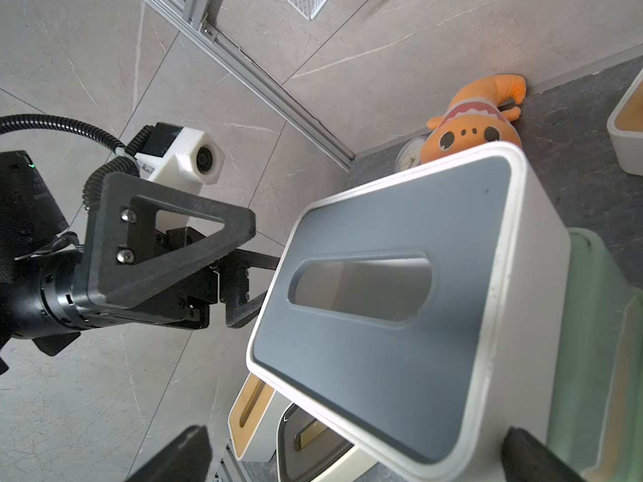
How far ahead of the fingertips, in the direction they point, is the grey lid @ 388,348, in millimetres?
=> 32 mm.
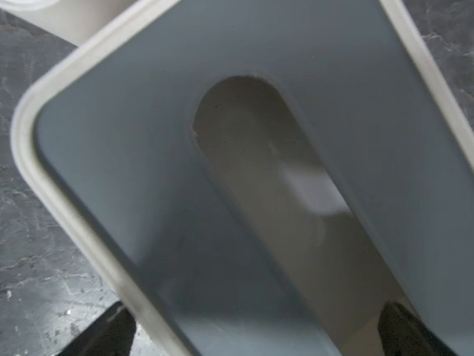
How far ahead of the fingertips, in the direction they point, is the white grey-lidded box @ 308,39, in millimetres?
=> 31 mm.
